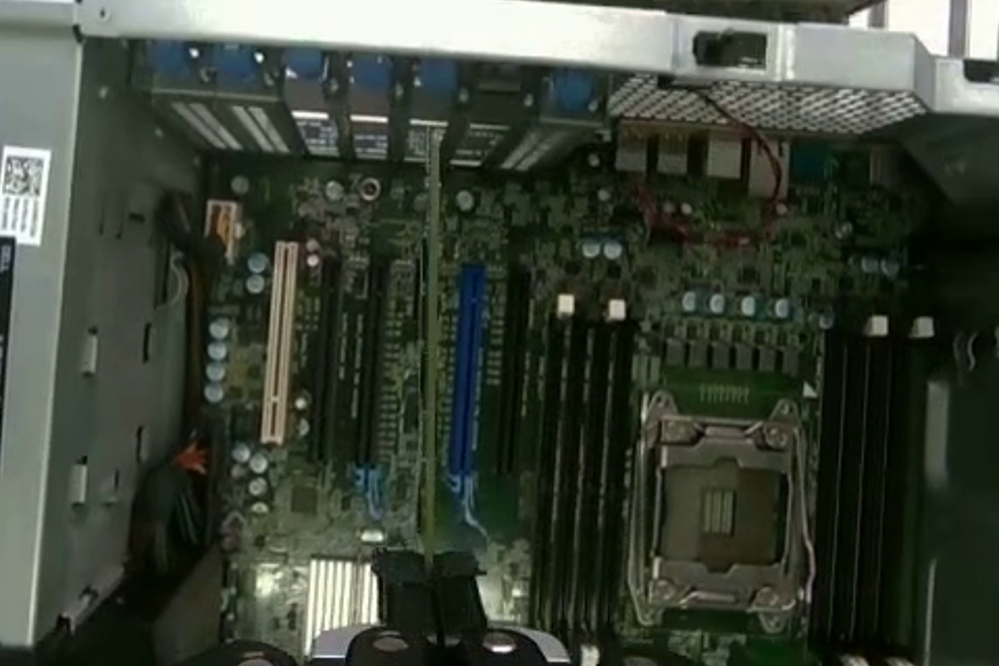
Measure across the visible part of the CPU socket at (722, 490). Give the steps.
Real size ≈ 8.4 cm
Edge pixels: (716, 610), (726, 419)
Size in pixels = √((726 − 716)² + (610 − 419)²) = 191 px
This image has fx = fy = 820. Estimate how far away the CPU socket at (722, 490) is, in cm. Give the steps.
Depth = focal length × real size ÷ size in pixels = 820 × 8.4 ÷ 191 = 36.1 cm
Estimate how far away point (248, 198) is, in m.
0.37
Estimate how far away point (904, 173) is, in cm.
36.9
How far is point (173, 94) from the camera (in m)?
0.26
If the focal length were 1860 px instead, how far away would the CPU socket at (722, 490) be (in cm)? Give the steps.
Depth = focal length × real size ÷ size in pixels = 1860 × 8.4 ÷ 191 = 81.8 cm
